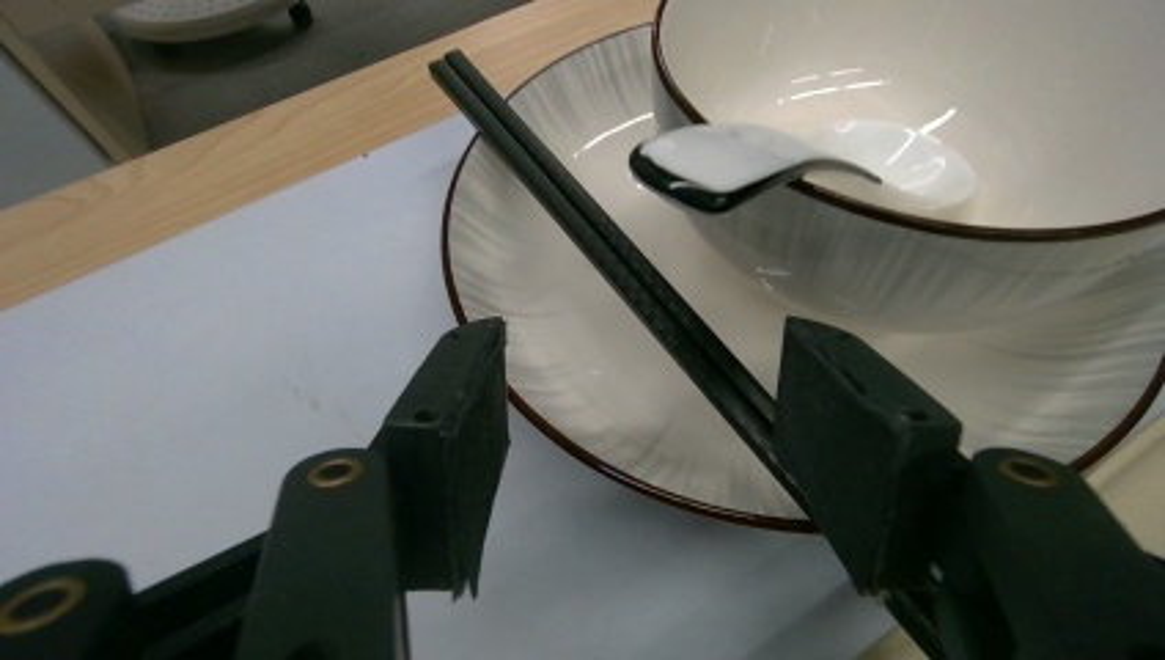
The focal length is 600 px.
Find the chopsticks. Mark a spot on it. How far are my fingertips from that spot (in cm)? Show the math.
Where the fingertips would meet: at (633, 369), depth ≈ 11.4 cm
Chopsticks: at (605, 257), depth ≈ 14.3 cm
Forward = object depth − fingertip depth = 14.3 − 11.4 = 2.9 cm
Right of the fingertips ≈ -0.4 cm
Down from the fingertips ≈ -2.5 cm
Straight-line distance = √(forward² + right² + down²) = √(2.9² + (-0.4)² + (-2.5)²) = 3.8 cm
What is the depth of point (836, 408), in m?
0.08
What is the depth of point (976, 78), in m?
0.16
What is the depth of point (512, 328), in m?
0.16
